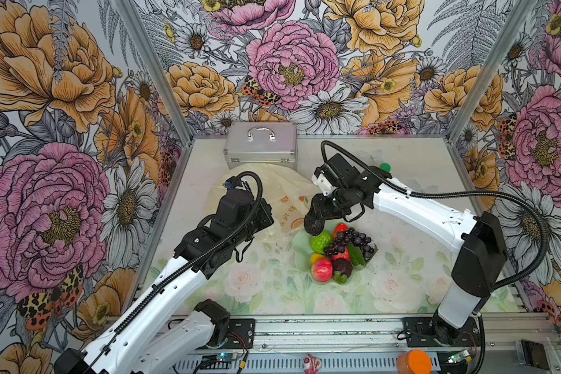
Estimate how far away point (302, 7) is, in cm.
88.4
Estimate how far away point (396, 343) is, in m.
0.74
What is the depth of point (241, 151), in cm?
99.6
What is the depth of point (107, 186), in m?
0.79
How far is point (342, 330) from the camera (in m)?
0.77
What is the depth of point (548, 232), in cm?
78.7
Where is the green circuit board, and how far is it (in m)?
(464, 355), 0.720 m
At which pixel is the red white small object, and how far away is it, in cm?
(311, 365), 66.7 cm
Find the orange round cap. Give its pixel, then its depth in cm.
(416, 361), 62.5 cm
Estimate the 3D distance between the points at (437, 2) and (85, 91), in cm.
103.9
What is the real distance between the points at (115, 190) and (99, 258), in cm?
18.9
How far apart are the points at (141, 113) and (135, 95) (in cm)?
6.2
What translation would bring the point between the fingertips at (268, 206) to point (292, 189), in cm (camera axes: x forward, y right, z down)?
12.9, 5.7, -3.3
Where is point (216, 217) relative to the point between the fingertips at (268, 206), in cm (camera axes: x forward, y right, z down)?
-21.4, -7.2, -1.0
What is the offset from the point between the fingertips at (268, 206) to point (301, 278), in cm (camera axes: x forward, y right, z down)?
8.3, 8.6, 23.4
